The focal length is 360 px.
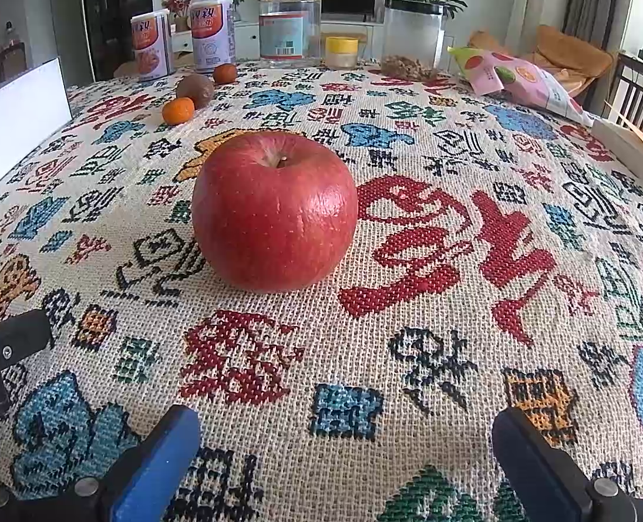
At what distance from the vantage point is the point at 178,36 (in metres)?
2.380

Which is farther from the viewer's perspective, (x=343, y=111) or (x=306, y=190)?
(x=343, y=111)

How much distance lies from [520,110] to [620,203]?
0.211 meters

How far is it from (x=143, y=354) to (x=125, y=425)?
3.0cm

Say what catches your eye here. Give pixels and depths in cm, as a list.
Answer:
- snack bag (515, 77): 37.3 cm
- big red apple (275, 212): 11.7 cm

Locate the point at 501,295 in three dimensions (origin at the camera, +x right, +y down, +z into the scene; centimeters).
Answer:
(8.1, 1.4, 14.9)

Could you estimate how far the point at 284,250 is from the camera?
0.121 meters

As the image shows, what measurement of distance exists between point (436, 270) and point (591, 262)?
10.5 centimetres

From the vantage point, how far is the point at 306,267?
127mm

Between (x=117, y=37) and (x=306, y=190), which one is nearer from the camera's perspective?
(x=306, y=190)

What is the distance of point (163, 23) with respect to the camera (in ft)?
1.430

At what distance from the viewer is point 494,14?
2.031 metres

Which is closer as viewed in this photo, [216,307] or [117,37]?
[216,307]

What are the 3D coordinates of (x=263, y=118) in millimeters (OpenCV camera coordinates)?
(-52, -128, 302)

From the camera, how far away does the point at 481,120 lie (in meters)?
0.325

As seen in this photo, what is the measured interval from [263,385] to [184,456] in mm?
39

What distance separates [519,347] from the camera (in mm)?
128

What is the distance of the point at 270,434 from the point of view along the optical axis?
105 mm
